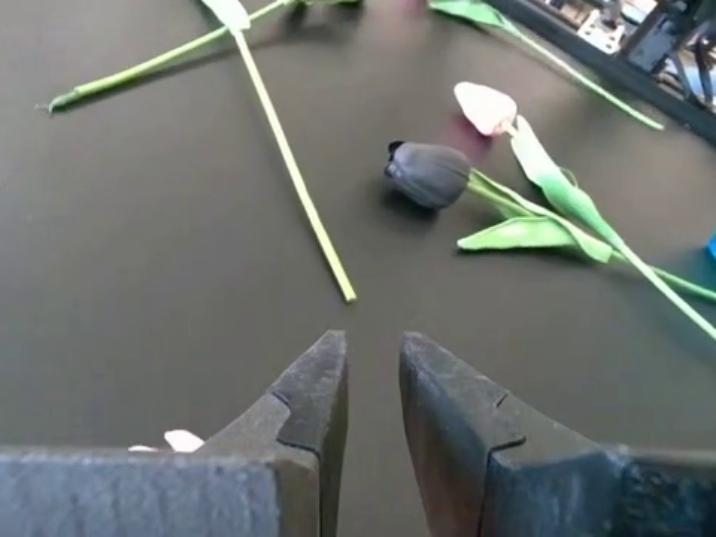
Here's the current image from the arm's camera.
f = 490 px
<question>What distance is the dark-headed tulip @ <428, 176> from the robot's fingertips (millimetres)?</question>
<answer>162 mm.</answer>
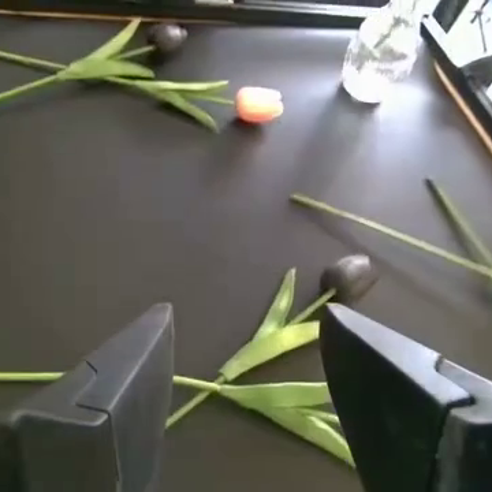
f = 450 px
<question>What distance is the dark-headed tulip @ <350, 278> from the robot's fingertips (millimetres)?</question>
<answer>254 mm.</answer>
